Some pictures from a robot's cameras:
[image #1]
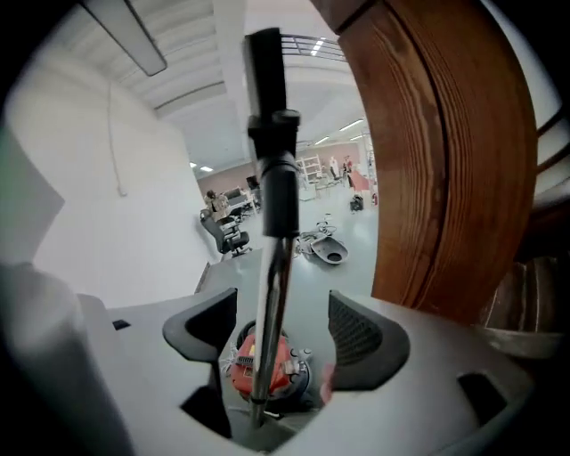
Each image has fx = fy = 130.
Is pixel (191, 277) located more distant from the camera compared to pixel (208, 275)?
No
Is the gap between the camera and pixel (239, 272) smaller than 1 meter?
No
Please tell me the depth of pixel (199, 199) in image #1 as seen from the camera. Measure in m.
Approximately 2.48 meters
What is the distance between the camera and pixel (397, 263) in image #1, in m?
Approximately 0.14 meters
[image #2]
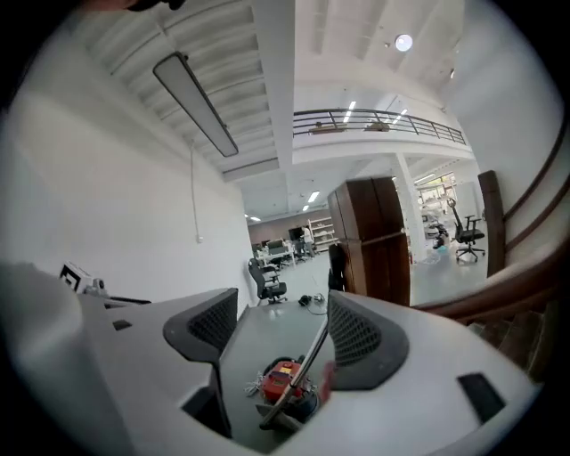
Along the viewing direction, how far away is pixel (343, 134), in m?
Approximately 2.16 meters
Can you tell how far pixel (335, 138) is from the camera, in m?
Approximately 2.17 meters
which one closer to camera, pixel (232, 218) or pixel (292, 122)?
Pixel (292, 122)
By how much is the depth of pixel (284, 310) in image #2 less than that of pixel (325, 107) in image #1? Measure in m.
0.62 meters
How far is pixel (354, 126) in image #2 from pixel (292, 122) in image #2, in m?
Approximately 2.28 meters
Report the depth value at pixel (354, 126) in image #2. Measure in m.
Approximately 2.49 meters
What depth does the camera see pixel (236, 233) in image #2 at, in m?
Approximately 2.63 meters
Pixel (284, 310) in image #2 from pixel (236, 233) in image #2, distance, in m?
Approximately 1.69 meters
